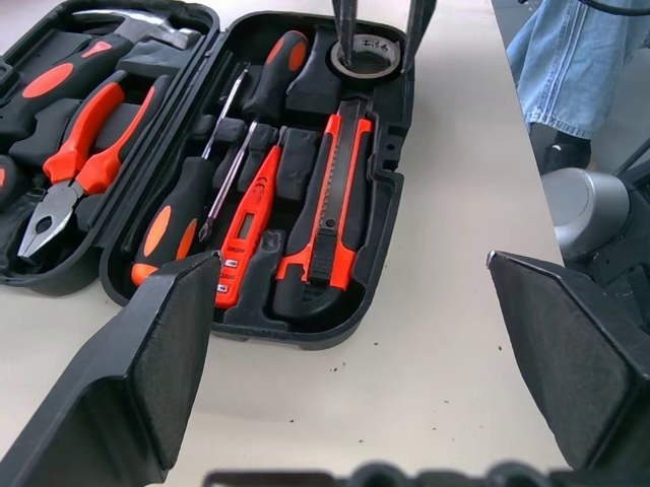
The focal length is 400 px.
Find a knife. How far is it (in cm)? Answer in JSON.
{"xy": [335, 193], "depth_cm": 22.6}
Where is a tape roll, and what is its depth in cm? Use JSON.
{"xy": [368, 58], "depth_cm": 29.2}
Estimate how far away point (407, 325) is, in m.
0.212
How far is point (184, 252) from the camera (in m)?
0.216
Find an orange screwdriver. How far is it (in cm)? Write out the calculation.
Pixel: (251, 221)
Opposite edges: (231, 220), (262, 232)
Apparent size = sqrt((262 - 231)^2 + (232 - 220)^2) = 33 px
Real size ≈ 1.8 cm
Distance = focal length * real size / apparent size = 400 * 1.8 / 33 = 21.8 cm
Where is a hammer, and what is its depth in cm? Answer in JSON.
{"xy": [132, 21], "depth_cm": 31.2}
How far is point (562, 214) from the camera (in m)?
0.390
